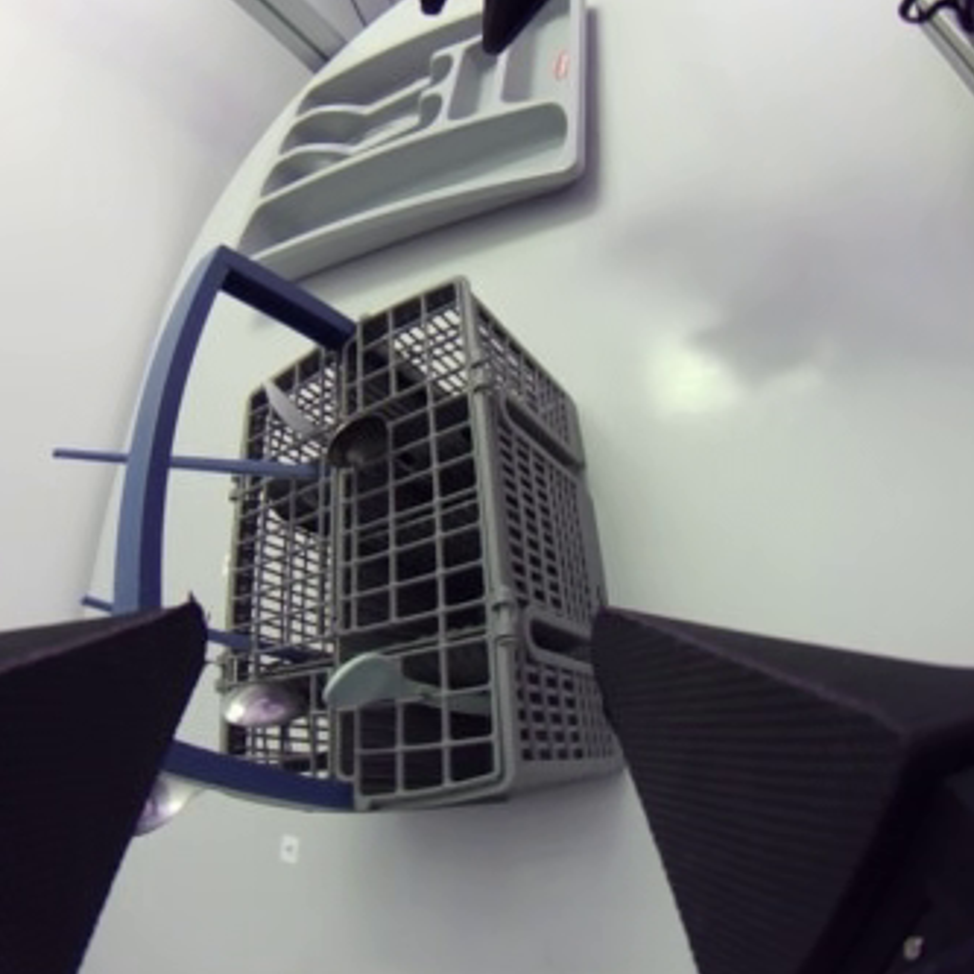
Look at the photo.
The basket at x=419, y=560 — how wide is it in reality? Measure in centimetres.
About 18.0 centimetres.
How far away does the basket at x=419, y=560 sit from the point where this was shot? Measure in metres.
About 0.256 metres.
